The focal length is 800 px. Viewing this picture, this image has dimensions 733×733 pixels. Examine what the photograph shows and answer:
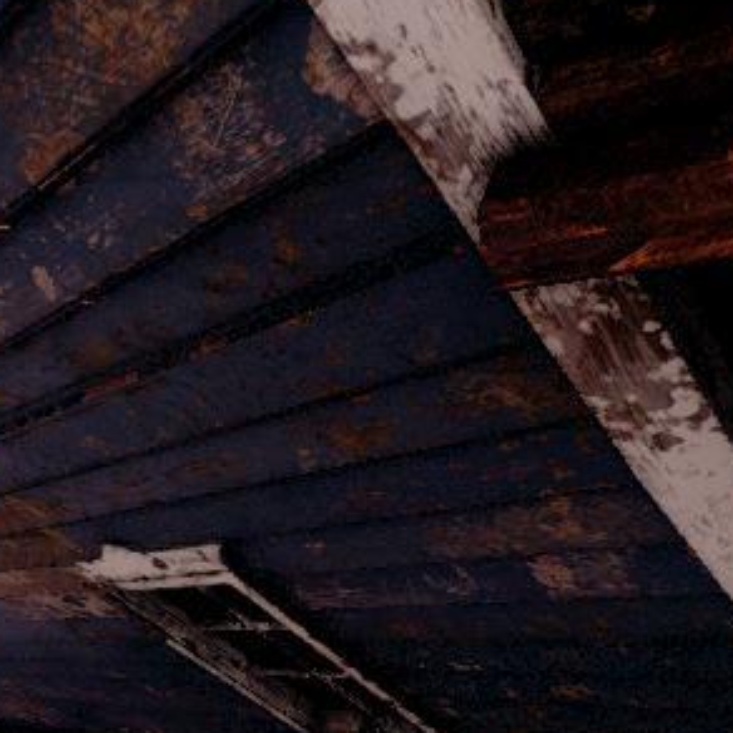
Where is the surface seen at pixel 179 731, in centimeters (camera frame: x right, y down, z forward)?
(-121, 236, 483)

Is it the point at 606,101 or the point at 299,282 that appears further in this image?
the point at 299,282

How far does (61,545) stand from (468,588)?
1630mm

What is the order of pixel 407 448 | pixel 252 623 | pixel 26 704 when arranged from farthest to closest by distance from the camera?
pixel 26 704
pixel 252 623
pixel 407 448

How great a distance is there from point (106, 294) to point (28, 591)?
2.35 meters

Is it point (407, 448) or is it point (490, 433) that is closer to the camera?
point (490, 433)

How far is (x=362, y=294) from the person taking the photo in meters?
1.46

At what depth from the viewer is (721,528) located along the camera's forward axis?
5.30 ft

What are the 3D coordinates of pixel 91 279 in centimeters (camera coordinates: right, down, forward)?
(-57, -17, 167)

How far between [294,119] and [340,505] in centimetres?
108

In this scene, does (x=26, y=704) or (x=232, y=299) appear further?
(x=26, y=704)

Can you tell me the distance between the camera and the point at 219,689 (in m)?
3.77

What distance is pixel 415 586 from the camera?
2266mm

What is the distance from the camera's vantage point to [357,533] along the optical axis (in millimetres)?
2151

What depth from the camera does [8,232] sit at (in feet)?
5.48

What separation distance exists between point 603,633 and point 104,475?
1509 mm

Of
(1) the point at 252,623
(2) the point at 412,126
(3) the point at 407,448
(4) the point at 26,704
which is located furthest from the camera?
(4) the point at 26,704

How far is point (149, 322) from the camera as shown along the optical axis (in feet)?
5.74

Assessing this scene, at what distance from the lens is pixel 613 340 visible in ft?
4.45

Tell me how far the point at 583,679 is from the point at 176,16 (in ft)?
6.89

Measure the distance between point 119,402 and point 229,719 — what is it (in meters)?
2.89

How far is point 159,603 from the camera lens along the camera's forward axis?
3.21 metres

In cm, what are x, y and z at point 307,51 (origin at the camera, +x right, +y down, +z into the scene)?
(-9, -42, 118)
